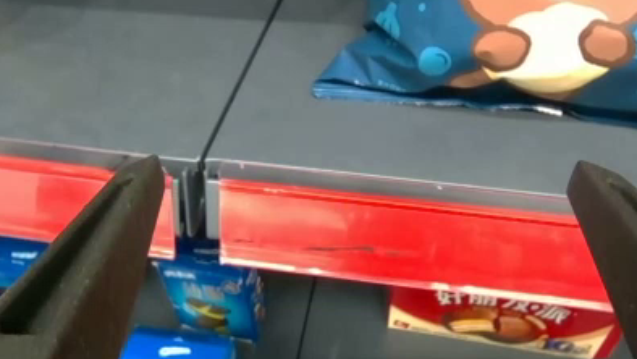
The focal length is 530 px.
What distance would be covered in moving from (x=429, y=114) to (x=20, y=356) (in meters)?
0.223

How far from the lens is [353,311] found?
64.6 cm

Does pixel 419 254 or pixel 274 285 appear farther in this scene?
pixel 274 285

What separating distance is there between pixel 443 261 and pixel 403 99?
0.085 m

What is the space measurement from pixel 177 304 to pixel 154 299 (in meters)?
0.059

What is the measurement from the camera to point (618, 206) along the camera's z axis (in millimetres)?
105

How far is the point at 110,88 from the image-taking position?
0.293 meters

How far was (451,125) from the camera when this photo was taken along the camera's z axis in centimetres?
25.6

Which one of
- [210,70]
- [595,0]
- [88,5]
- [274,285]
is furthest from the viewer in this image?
[274,285]

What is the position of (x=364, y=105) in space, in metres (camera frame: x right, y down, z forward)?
(0.024, -0.037, 0.269)

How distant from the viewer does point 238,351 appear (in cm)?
61.6

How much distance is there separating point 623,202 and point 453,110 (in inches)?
6.45

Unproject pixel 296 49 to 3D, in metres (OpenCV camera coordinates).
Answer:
(-0.013, -0.076, 0.312)

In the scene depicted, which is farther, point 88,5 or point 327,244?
point 88,5

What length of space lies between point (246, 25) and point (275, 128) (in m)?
0.111

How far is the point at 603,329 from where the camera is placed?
1.841 ft

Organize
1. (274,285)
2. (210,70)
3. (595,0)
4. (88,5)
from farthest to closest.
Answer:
(274,285)
(88,5)
(210,70)
(595,0)

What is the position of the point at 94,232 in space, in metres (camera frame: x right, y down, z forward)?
(-0.039, 0.009, 0.094)

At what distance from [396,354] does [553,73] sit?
0.455 metres

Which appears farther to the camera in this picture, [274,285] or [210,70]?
[274,285]

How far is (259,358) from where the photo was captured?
2.009ft

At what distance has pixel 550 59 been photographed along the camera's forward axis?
22.8 cm

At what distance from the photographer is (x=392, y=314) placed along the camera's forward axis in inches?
24.50
